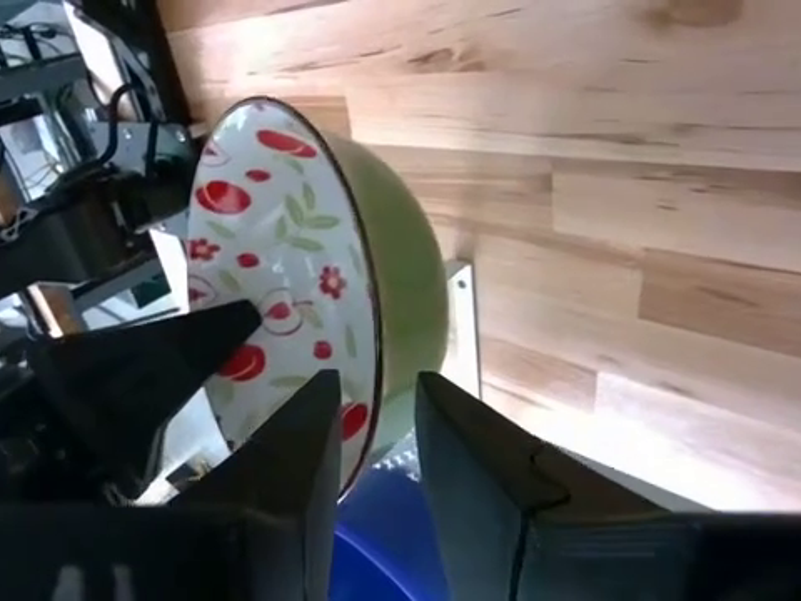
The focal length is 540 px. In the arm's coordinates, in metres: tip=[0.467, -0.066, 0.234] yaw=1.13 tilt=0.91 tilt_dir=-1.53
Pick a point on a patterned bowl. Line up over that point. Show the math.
Patterned bowl: pixel (312, 242)
Spot straight below the gripper: (768, 118)
Offset right in the image ≈ -0.084 m
Offset up in the image ≈ -0.028 m
Image right, in the arm's axes = (cos(yaw), sin(yaw)) = (cos(1.13), sin(1.13)) = (0.427, 0.904)
Image up, in the arm's axes = (-sin(yaw), cos(yaw)) = (-0.904, 0.427)
Move = offset right * image right + offset up * image up = -0.084 * (0.427, 0.904) + (-0.028) * (-0.904, 0.427) = (-0.011, -0.088) m
Target = tip + move = (0.467, -0.066) + (-0.011, -0.088) = (0.456, -0.154) m
Length of the move = sqrt((-0.011)^2 + (-0.088)^2) = 0.089 m
Lined up already (within 0.02 m)? 0.089 >= 0.02, so no
